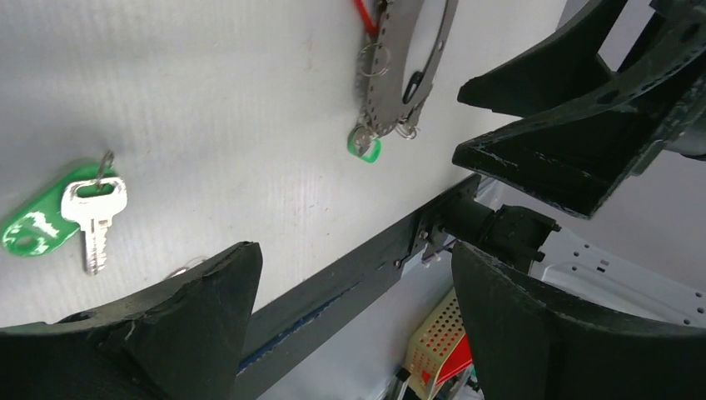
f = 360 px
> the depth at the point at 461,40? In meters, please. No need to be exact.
Around 0.37 meters
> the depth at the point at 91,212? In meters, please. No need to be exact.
Around 0.15 meters
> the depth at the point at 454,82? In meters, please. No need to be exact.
Around 0.40 meters
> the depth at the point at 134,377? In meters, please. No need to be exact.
Around 0.07 meters
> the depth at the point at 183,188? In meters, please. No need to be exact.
Around 0.19 meters
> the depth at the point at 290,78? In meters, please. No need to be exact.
Around 0.22 meters
